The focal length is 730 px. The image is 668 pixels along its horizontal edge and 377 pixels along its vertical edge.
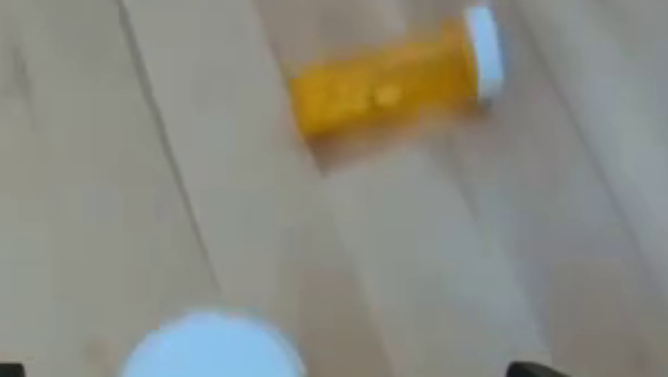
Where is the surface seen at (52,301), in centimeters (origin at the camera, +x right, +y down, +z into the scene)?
(-9.8, 3.9, 24.0)

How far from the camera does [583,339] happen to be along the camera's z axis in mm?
223

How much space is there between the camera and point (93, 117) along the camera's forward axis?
25.6 cm

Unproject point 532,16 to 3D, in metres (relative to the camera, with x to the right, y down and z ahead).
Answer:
(0.060, -0.053, 0.250)

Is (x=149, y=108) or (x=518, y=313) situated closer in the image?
(x=518, y=313)

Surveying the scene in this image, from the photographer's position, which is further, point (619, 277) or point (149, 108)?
point (149, 108)

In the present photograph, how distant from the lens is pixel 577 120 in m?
0.240

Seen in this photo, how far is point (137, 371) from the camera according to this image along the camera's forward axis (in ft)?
0.533

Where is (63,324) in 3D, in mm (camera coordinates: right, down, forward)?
(-93, 46, 238)

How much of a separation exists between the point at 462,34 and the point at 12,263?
0.167m

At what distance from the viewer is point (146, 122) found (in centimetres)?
25.4

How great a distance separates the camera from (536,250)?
0.758 ft

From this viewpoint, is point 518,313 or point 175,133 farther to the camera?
point 175,133

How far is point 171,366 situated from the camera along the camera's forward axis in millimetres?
163

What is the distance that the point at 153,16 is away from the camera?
0.264 metres

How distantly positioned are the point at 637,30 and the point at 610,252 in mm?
69

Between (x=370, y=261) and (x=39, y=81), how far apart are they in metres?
0.139

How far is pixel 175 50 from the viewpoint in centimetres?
26.0

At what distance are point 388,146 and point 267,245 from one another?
50mm

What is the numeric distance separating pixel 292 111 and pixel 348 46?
28 mm

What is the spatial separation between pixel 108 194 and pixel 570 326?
0.503ft
